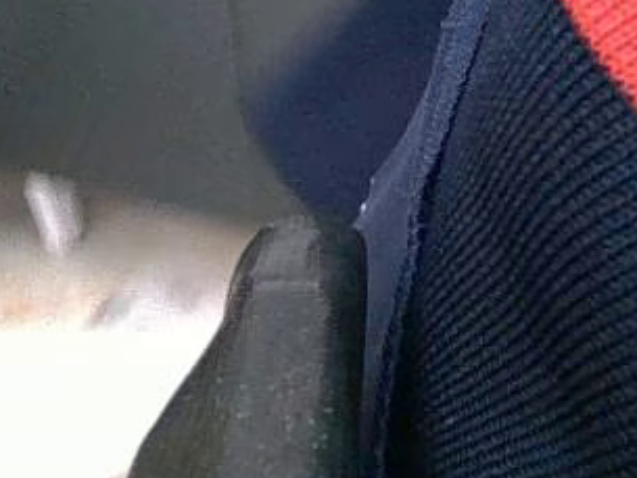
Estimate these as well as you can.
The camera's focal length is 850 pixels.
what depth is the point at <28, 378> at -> That's 109.0cm.
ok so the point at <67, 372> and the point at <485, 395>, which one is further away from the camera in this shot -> Looks like the point at <67, 372>.
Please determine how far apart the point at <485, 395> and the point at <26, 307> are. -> The distance is about 119.7cm.
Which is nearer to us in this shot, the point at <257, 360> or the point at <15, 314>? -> The point at <257, 360>.
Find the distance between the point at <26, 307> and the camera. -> 118.6cm, roughly.
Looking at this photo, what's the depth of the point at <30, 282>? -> It's roughly 122.1cm from the lens.
